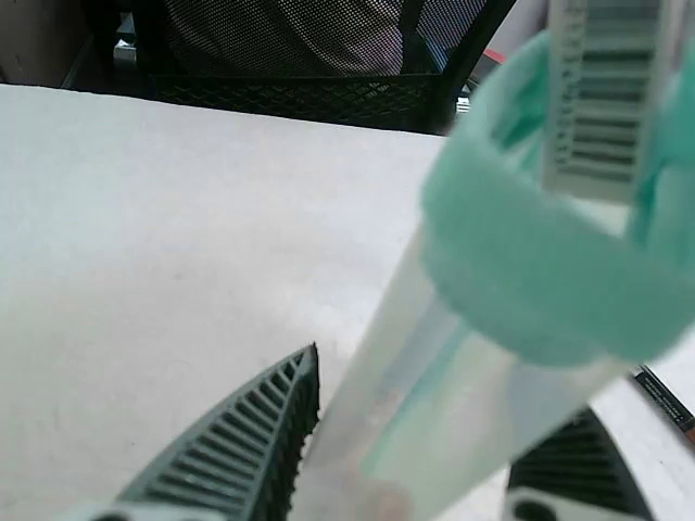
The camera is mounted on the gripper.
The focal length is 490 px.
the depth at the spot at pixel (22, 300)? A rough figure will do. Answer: Maybe 26 cm.
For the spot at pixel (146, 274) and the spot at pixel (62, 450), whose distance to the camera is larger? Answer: The farther one is the spot at pixel (146, 274).
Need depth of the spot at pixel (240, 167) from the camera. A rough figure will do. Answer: Maybe 35 cm.
